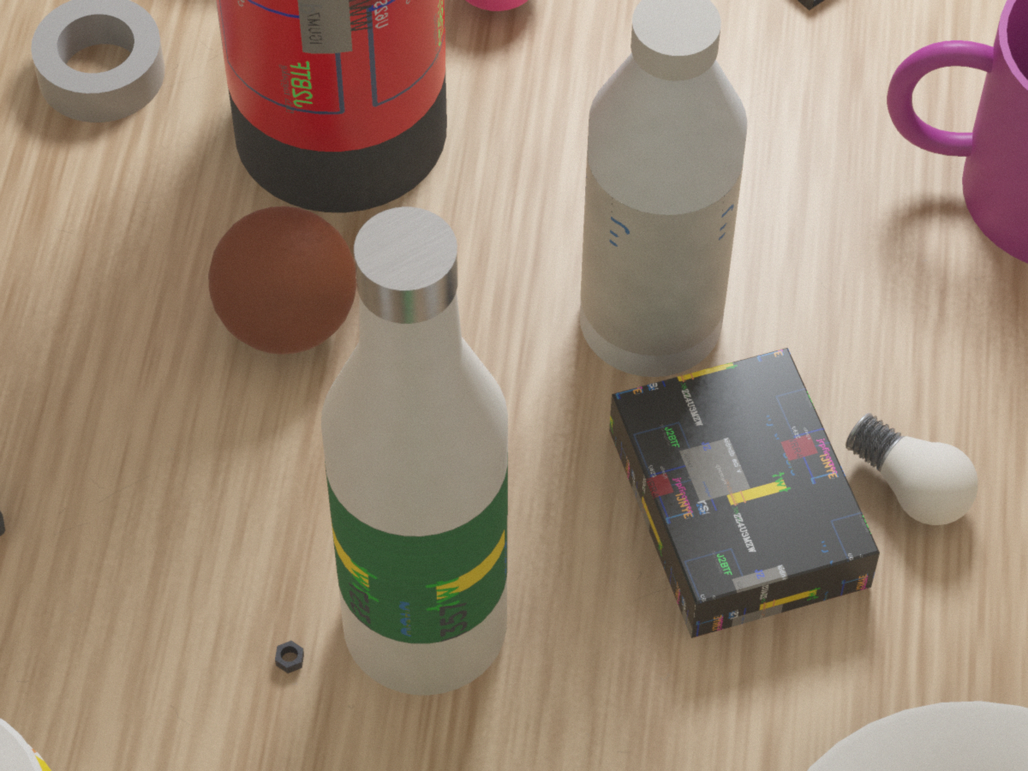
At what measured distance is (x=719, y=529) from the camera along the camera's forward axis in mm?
934

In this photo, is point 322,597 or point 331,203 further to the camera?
point 331,203

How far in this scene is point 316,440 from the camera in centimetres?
98.7

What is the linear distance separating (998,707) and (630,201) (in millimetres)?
219

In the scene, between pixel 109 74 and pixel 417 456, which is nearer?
pixel 417 456

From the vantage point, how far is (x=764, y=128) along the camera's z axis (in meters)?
1.070

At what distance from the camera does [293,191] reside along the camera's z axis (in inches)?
40.92

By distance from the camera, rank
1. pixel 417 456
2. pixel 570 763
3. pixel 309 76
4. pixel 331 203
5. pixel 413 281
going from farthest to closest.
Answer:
pixel 331 203
pixel 309 76
pixel 570 763
pixel 417 456
pixel 413 281

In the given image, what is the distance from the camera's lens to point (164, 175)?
105.6cm

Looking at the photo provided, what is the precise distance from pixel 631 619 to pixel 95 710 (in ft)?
0.644

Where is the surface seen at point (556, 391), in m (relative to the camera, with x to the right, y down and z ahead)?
(0.016, 0.002, 0.999)

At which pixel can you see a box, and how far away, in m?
(742, 492), 0.943 m

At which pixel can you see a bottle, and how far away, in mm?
(416, 469), 805 mm

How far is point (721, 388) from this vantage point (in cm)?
96.7

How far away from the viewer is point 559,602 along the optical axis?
0.949 m

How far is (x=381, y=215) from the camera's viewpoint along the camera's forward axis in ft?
2.484

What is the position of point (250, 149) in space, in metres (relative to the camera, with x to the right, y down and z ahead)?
(-0.106, -0.095, 1.038)

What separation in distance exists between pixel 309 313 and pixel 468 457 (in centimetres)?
17.9

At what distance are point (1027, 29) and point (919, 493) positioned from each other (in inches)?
7.91
